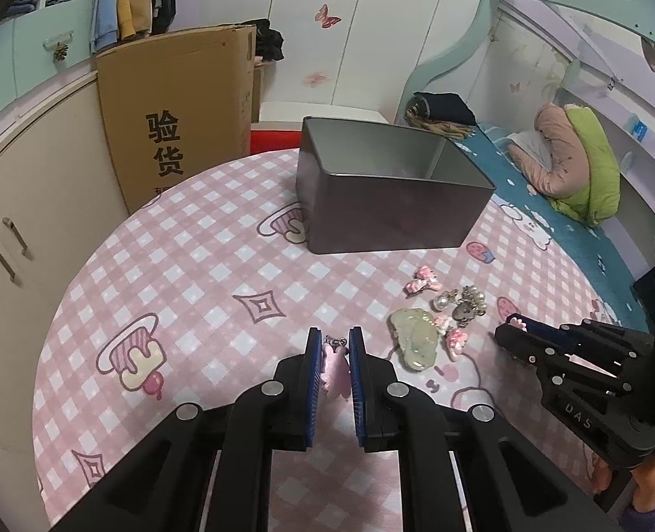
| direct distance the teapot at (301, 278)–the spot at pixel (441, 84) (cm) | Can't see any teapot. |
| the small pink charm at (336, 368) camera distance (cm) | 12.0 |
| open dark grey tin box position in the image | (395, 217) |
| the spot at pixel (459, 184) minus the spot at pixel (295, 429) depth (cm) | 10.8 |
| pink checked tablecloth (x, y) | (192, 280) |
